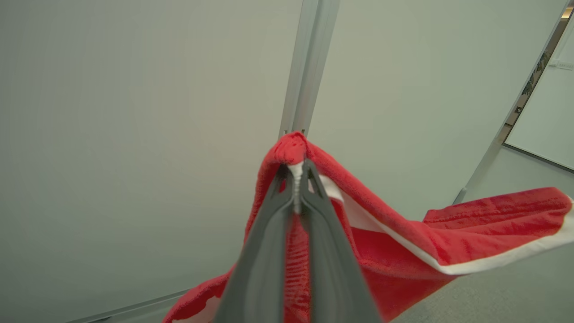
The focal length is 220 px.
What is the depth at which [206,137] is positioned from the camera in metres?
0.39

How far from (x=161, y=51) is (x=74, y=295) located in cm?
49.6

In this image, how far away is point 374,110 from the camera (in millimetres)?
543

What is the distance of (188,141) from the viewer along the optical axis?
1.226 feet

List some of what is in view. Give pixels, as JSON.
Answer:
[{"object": "garment", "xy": [449, 242]}]

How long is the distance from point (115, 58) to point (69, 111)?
98 mm

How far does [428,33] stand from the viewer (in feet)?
1.68

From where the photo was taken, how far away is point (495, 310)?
0.31 m

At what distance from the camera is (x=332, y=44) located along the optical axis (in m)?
0.42

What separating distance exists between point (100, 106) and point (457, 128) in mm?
972

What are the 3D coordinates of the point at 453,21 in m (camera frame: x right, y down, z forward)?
(0.418, -0.331, 0.529)

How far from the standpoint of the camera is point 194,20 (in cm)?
30.3

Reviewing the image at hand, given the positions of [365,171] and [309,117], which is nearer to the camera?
[309,117]

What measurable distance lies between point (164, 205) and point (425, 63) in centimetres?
68.4

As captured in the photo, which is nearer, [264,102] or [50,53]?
[50,53]

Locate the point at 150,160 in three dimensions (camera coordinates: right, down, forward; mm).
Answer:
(-227, 12, 360)

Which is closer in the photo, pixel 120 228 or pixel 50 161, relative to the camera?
pixel 50 161

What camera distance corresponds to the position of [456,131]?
75.8 centimetres
